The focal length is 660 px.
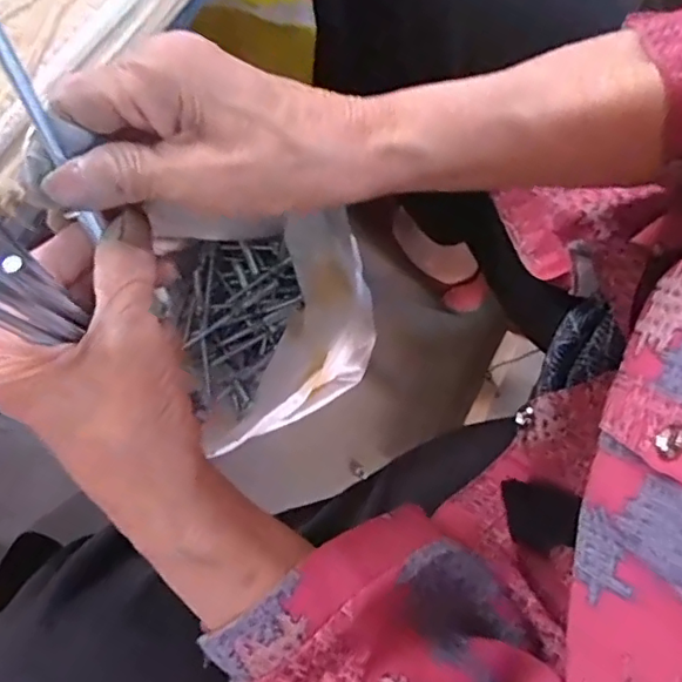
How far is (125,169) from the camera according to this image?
23.9 cm

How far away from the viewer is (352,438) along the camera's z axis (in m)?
0.788

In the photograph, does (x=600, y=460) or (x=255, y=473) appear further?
(x=255, y=473)

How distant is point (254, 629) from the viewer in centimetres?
25.7

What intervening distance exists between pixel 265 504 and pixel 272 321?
0.201m

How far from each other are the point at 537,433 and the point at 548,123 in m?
0.168

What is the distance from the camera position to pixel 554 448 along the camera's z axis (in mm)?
350

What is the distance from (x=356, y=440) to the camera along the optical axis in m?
0.789

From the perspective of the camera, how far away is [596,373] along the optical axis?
35.0 centimetres

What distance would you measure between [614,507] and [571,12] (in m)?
0.348

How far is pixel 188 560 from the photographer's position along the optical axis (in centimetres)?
25.5

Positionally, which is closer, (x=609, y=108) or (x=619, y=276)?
(x=609, y=108)

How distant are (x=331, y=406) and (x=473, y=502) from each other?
0.416 meters

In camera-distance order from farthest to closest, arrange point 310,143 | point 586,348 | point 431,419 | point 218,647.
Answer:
point 431,419, point 586,348, point 218,647, point 310,143

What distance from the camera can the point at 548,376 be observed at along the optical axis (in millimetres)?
379

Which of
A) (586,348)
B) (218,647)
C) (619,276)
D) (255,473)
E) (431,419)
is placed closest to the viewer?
(218,647)

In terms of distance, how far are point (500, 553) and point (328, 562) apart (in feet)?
0.369

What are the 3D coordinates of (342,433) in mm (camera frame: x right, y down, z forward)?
(1, 109, 786)

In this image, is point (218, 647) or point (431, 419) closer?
point (218, 647)

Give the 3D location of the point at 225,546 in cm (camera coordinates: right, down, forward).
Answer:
(-4.5, 7.9, 25.8)

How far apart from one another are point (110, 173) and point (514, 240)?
0.281 meters

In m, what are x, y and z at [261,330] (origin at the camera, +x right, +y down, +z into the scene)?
(-0.088, -0.012, 0.727)

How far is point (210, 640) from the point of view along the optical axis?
0.262 m
